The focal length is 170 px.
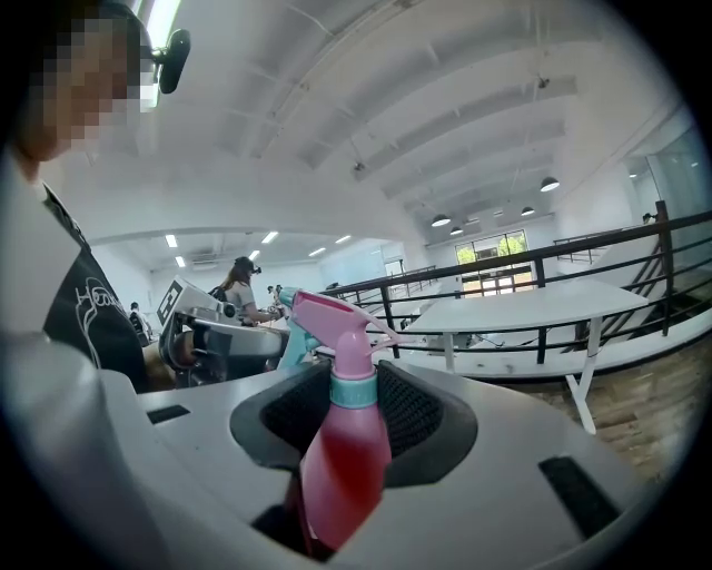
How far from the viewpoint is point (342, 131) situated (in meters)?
2.485

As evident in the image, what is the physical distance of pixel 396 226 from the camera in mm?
5949

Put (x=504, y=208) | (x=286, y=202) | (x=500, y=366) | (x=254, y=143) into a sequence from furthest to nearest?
(x=504, y=208)
(x=286, y=202)
(x=254, y=143)
(x=500, y=366)

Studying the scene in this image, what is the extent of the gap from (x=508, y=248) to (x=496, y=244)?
62.1 cm

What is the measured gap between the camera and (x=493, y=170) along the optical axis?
3921 mm

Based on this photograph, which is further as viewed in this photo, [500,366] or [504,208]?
[504,208]

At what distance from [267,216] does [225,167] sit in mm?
1106

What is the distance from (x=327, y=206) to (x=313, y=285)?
20.293 feet

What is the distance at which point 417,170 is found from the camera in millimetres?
4361

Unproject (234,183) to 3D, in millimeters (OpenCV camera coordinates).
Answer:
(-1969, -1585, 2121)

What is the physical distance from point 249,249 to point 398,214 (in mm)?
6702

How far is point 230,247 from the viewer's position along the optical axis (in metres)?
6.157

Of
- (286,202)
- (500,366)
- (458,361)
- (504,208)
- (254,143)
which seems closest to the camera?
(500,366)

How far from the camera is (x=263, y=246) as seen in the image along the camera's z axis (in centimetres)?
705.3

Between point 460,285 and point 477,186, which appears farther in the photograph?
point 460,285

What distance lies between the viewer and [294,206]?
2.988 metres

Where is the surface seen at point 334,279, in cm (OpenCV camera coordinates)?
(-111.7, -8.1, 833.3)

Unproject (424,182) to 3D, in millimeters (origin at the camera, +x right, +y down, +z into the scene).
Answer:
(2130, -3134, 4632)

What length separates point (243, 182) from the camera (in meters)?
2.230

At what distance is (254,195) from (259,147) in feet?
2.728

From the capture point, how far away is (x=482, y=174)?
418.1 cm

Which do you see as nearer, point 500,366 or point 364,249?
point 500,366

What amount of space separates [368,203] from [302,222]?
2486 mm
